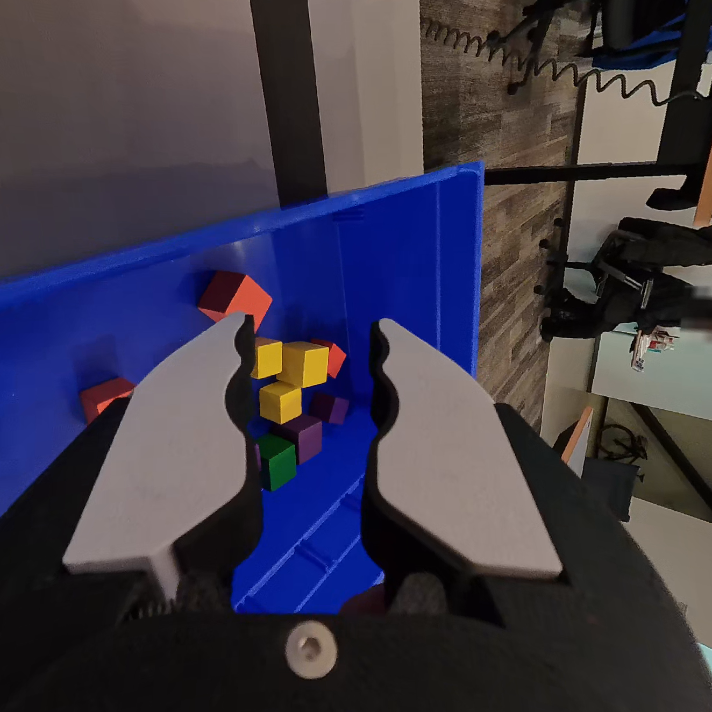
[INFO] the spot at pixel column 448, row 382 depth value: 10.2 cm
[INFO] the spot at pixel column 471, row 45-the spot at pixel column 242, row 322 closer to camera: the spot at pixel column 242, row 322
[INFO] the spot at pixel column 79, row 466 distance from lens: 7.3 cm
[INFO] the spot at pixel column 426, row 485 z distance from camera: 7.7 cm
